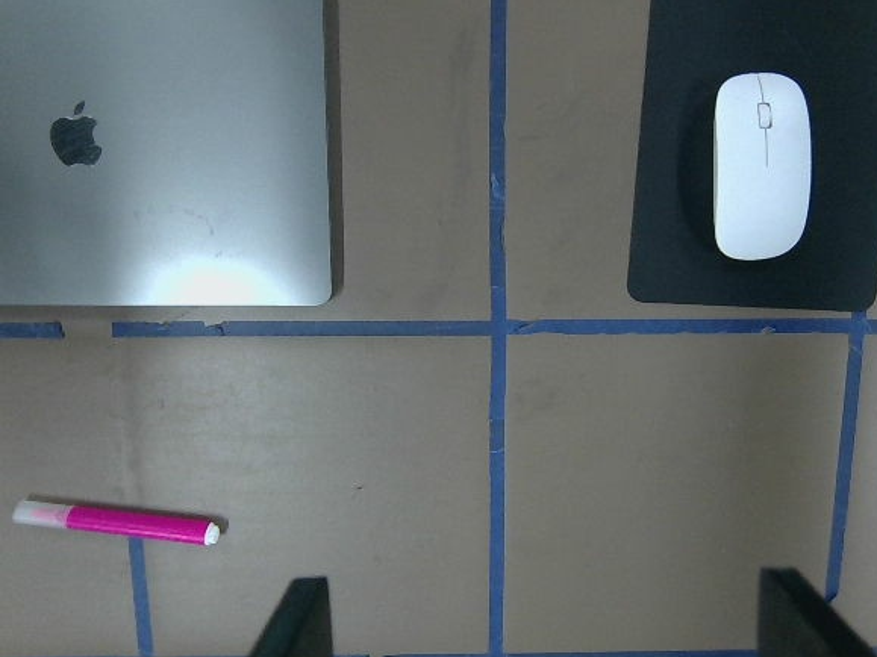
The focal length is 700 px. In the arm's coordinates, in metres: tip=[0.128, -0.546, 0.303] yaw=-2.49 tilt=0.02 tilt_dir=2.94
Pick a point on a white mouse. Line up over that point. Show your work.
White mouse: at (762, 126)
Where the gripper would land: (502, 373)
Error right in the picture ≈ 0.157 m
Error up in the picture ≈ 0.151 m
Picture right, in the arm's axes = (cos(yaw), sin(yaw)) = (cos(-2.49), sin(-2.49)) = (-0.795, -0.606)
Picture up, in the arm's axes = (-sin(yaw), cos(yaw)) = (0.606, -0.795)
Move = error right × picture right + error up × picture up = 0.157 × (-0.795, -0.606) + 0.151 × (0.606, -0.795) = (-0.033, -0.215) m
Goal = tip + move = (0.128, -0.546) + (-0.033, -0.215) = (0.095, -0.761) m
Length of the move = √((-0.033)² + (-0.215)²) = 0.218 m
Lined up before the move (within 0.02 m)? 0.218 ≥ 0.02, so no
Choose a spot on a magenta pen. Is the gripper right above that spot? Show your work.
Magenta pen: at (190, 530)
Where the gripper would land: (502, 373)
Error right in the picture ≈ -0.210 m
Error up in the picture ≈ -0.101 m
Picture right, in the arm's axes = (cos(yaw), sin(yaw)) = (cos(-2.49), sin(-2.49)) = (-0.795, -0.606)
Picture up, in the arm's axes = (-sin(yaw), cos(yaw)) = (0.606, -0.795)
Move = error right × picture right + error up × picture up = -0.210 × (-0.795, -0.606) + (-0.101) × (0.606, -0.795) = (0.106, 0.208) m
Goal = tip + move = (0.128, -0.546) + (0.106, 0.208) = (0.234, -0.338) m
Length of the move = √(0.106² + 0.208²) = 0.233 m
Lined up (within 0.02 m)? 0.233 ≥ 0.02, so no
